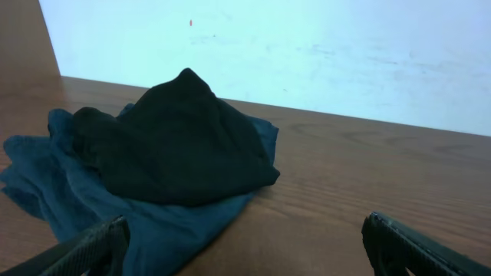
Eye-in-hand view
Question: Planning a pinch grasp on the black garment @ 176,153: how wide is it?
Answer: 7.2 inches

